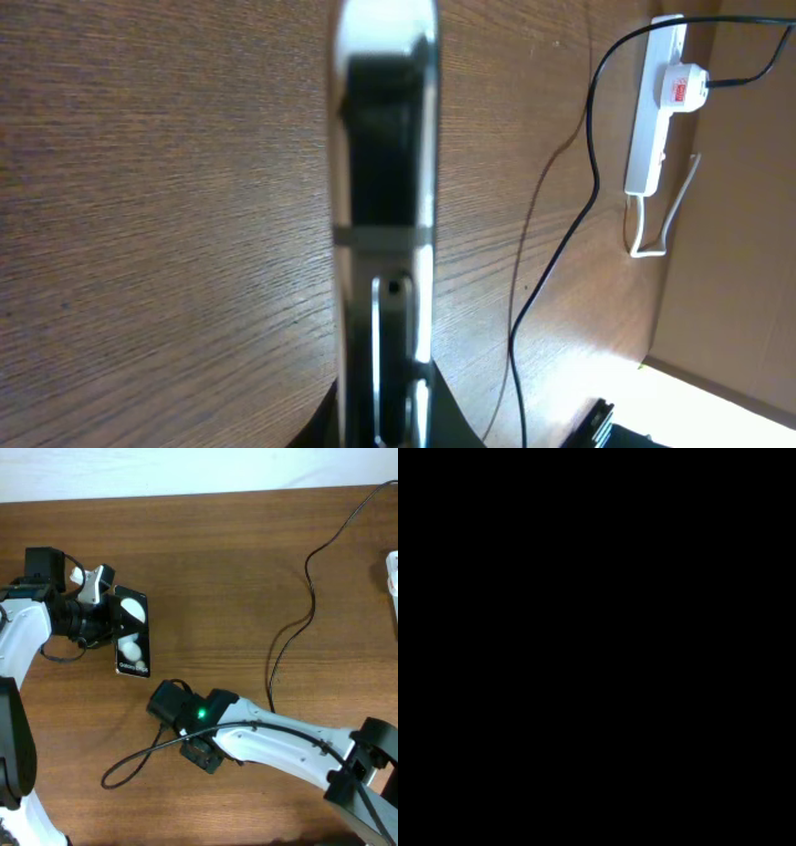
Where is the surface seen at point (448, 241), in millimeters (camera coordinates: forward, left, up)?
(256, -31, -11)

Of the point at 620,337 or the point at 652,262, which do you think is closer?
the point at 620,337

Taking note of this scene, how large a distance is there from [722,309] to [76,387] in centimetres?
96.7

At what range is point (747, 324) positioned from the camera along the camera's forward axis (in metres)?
0.739

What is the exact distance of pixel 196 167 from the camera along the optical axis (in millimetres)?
140

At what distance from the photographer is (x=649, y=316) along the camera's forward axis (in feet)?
2.551

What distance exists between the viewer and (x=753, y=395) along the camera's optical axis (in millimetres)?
750

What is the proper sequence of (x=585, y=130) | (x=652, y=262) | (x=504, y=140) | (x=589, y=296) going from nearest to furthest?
1. (x=504, y=140)
2. (x=585, y=130)
3. (x=589, y=296)
4. (x=652, y=262)

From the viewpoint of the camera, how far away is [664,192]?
0.677 metres

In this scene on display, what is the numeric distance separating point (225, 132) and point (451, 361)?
21.7cm

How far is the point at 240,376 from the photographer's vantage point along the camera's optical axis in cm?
16.8

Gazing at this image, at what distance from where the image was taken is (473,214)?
27.1 cm

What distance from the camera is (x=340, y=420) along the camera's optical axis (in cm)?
6.1

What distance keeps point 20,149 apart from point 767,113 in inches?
36.91

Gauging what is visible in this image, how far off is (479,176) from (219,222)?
0.569ft

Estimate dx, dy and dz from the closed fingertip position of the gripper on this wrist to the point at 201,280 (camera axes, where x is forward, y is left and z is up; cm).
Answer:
(5.3, 7.2, 1.3)

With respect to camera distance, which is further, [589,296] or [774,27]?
[774,27]

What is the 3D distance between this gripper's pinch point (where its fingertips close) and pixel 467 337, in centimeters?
21.3

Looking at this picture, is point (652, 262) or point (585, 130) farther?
point (652, 262)

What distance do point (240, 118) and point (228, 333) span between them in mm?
84

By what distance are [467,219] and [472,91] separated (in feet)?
0.266

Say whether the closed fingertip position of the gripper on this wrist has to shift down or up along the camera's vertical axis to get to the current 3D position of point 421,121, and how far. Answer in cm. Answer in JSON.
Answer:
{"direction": "up", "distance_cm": 4.7}

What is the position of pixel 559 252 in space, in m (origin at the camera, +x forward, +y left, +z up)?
(0.390, -0.155, -0.028)

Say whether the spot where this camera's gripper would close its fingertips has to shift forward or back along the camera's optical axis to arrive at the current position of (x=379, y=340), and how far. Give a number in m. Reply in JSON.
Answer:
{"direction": "back", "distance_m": 0.035}

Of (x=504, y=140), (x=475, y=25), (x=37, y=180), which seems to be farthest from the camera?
(x=504, y=140)

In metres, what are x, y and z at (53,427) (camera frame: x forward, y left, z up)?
(0.125, 0.108, -0.064)

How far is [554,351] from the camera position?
43.4cm
